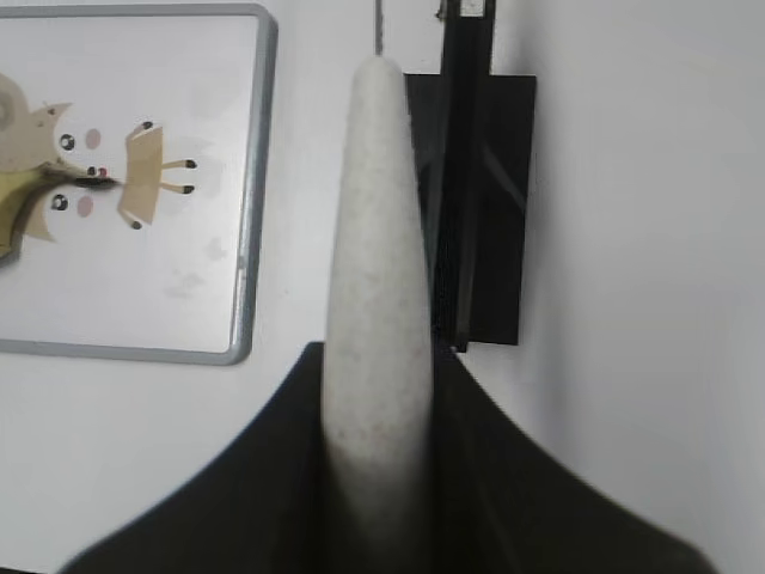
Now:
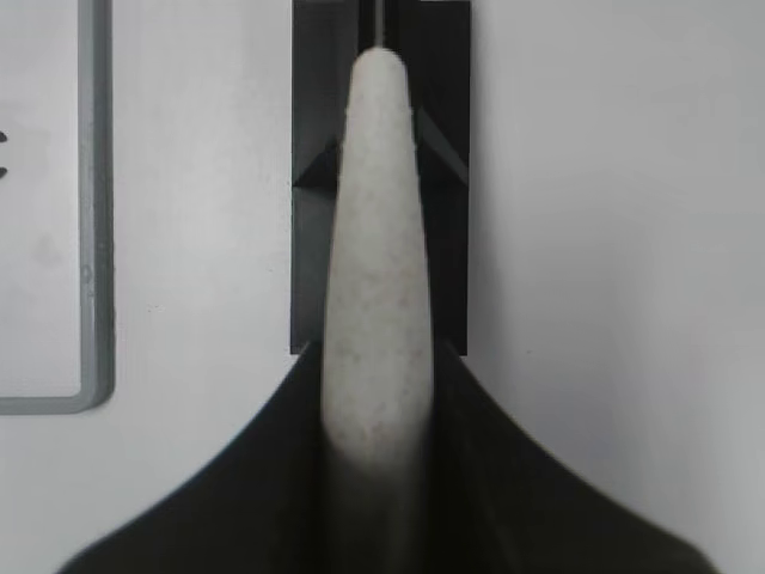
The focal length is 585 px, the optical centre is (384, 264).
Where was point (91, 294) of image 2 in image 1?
[242, 279]
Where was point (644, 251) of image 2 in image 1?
[672, 271]
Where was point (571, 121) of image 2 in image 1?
[613, 166]
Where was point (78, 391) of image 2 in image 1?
[226, 350]
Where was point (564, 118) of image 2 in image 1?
[607, 164]
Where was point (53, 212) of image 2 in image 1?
[222, 219]
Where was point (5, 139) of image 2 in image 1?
[194, 166]
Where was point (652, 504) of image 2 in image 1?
[675, 484]
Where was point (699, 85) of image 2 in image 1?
[720, 141]
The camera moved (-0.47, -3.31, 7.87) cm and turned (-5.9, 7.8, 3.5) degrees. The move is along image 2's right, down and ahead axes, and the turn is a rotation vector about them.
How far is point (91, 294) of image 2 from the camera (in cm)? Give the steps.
Match in image 1: (242, 279)
Lens distortion: small
With the camera's turn undone = (242, 279) rotated by (5.9, -7.8, -3.5) degrees = (153, 230)
Parallax in y = 230 − 294 = -64 px
Pixels from centre = 230 − 264 = -34 px
Depth = (focal length × move down − pixels from centre × move ahead) / parallax = (585 × (-3.31) − (-34) × 7.87) / (-64) = (-1936.35 − (-267.58)) / (-64) = -1668.77 / (-64) = 26.1 cm
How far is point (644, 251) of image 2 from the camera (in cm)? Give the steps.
Match in image 1: (672, 271)
Lens distortion: small
With the camera's turn undone = (672, 271) rotated by (5.9, -7.8, -3.5) degrees = (578, 197)
Parallax in x = 578 − 644 = -66 px
Pixels from centre = 578 − 384 = 194 px
Depth = (focal length × move right − pixels from centre × move ahead) / parallax = (585 × (-0.47) − 194 × 7.87) / (-66) = (-274.95 − 1526.78) / (-66) = -1801.73 / (-66) = 27.3 cm
